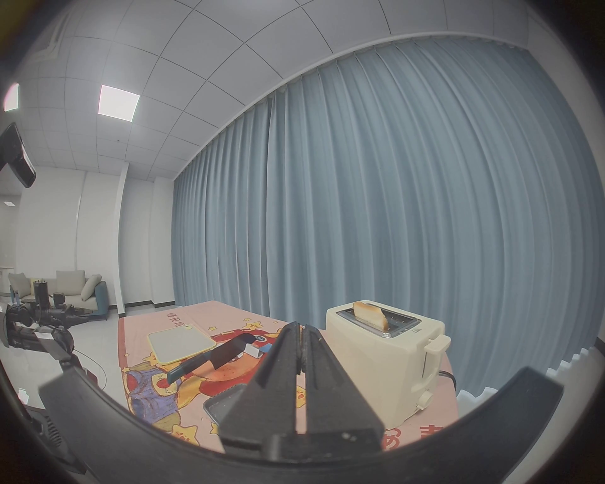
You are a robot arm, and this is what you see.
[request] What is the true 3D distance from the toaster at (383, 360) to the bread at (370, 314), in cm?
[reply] 8 centimeters
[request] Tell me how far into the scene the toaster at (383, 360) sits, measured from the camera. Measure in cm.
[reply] 19 centimeters
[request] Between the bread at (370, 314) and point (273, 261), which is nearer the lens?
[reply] The bread at (370, 314)
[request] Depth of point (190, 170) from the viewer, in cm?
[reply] 257 centimeters
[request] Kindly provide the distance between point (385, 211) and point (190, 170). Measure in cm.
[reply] 329 centimeters
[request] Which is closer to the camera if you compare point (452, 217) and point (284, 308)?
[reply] Point (452, 217)
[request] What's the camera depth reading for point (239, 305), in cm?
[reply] 157 centimeters
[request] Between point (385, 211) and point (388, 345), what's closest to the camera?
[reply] Point (388, 345)
